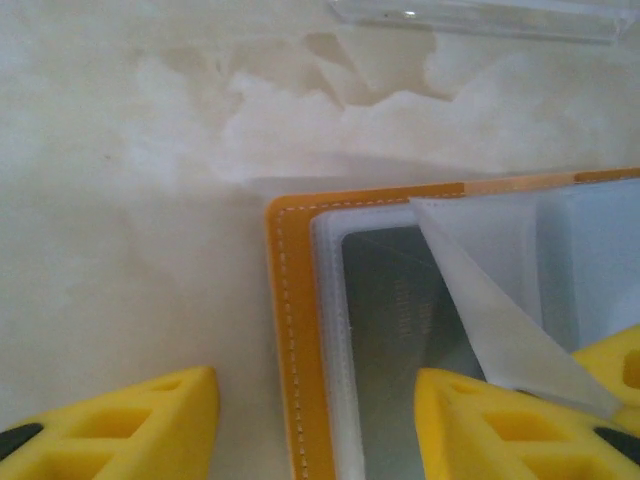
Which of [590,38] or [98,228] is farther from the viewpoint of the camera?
[590,38]

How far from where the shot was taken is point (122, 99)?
0.090 meters

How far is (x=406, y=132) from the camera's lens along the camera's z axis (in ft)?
0.365

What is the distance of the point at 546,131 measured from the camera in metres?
0.126

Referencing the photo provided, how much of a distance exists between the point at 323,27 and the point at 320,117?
0.024 metres

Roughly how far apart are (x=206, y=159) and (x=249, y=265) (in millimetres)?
28

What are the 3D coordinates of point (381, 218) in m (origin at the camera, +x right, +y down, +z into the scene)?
(0.017, -0.006, 0.098)

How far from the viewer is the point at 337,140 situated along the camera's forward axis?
105 millimetres

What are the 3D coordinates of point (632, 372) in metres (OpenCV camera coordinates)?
(0.070, 0.028, 0.086)

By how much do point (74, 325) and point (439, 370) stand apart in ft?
0.269

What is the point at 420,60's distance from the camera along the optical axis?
0.370 ft

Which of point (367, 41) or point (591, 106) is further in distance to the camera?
point (591, 106)

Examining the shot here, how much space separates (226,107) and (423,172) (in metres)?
0.057

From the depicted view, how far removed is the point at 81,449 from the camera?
0.058 m

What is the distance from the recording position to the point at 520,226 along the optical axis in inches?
4.43

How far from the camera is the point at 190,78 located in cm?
9.5

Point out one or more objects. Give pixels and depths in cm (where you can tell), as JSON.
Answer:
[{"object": "clear plastic stand", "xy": [479, 15]}, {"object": "grey credit card", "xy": [401, 315], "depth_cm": 9.8}]

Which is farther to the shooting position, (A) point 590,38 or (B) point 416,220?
(A) point 590,38
